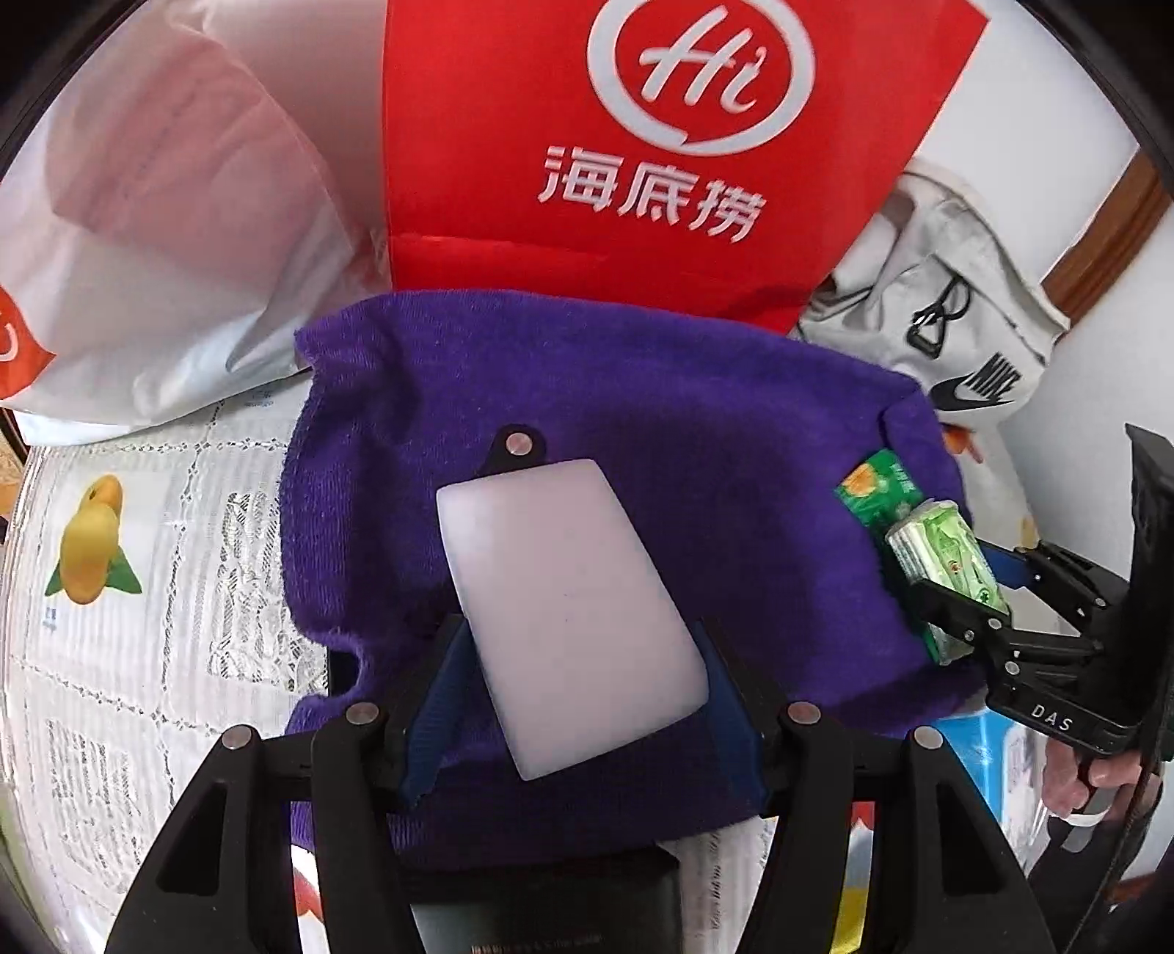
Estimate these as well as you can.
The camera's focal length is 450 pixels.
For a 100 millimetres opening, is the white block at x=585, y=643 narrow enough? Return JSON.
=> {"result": true}
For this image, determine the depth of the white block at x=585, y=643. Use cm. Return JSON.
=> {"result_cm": 11}
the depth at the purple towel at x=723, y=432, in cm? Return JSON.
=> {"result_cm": 22}
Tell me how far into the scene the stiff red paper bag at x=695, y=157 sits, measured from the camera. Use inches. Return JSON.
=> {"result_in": 5}
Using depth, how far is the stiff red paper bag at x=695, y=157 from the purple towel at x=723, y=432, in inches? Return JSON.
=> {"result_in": 5}
